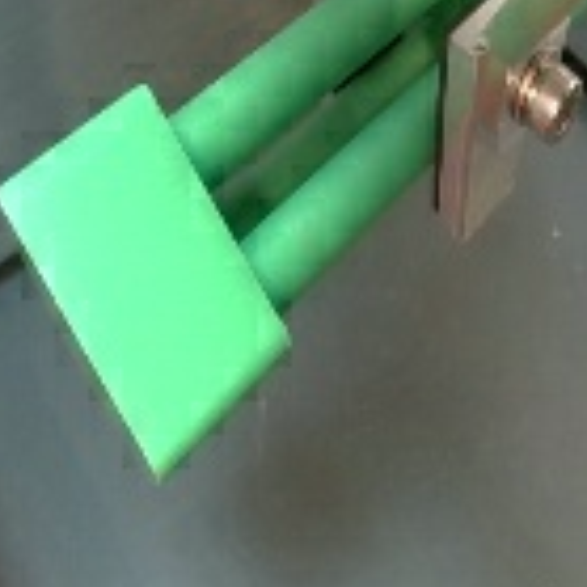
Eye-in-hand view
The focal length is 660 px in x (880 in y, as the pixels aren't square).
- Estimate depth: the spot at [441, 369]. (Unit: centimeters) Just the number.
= 22.4
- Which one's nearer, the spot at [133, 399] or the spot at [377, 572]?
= spot at [133, 399]
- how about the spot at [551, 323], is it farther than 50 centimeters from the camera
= Nope
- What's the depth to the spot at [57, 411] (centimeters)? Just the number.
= 23.0
